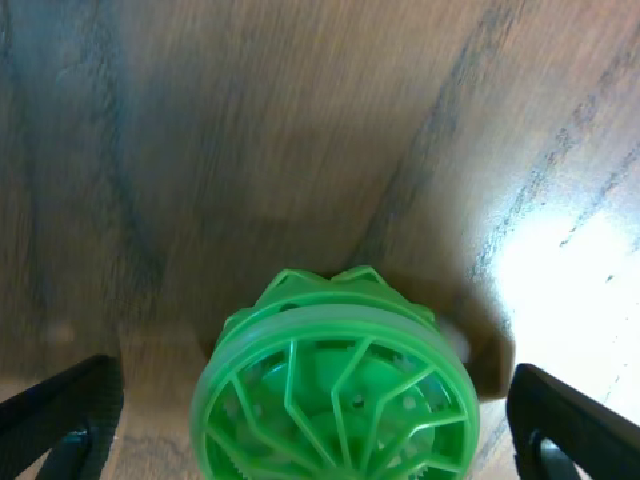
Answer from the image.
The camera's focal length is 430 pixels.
(1) Give an estimate of the distance between pixel column 187, row 264 and pixel column 282, row 144. Give it in m. Reply in plain English.
Solution: Between pixel column 187, row 264 and pixel column 282, row 144, the distance is 0.032 meters.
(2) What's the depth of pixel column 374, row 135 in this frame (m)? Reply in plain English.
Solution: Along the camera's viewing axis, pixel column 374, row 135 is 0.082 meters out.
(3) Work out how far pixel column 422, row 427 is from the camera's viewpoint. Give it in m. Reply in plain English.
Solution: The distance from the camera to pixel column 422, row 427 is 0.072 meters.
(4) Depth to pixel column 187, row 264, please. Give it in m. Reply in plain English.
Solution: The distance between the camera and pixel column 187, row 264 comes out to 0.090 meters.
(5) For this image, determine the depth of pixel column 287, row 64. Give it in m. Reply in plain English.
Solution: From where the picture was taken, pixel column 287, row 64 is about 0.078 meters away.
(6) how far is pixel column 522, row 110 from pixel column 374, row 135 in real life
Give it in m. Reply in plain English.
Solution: From pixel column 374, row 135 to pixel column 522, row 110 it is 0.028 meters.
(7) need distance pixel column 287, row 64 to pixel column 196, row 39
Give it in m. Reply in plain English.
Solution: The Euclidean distance from pixel column 287, row 64 to pixel column 196, row 39 measures 0.017 meters.
(8) Quick one: depth of pixel column 522, row 110 (m)? Reply in plain English.
Solution: The estimated depth of pixel column 522, row 110 from the camera is 0.081 meters.
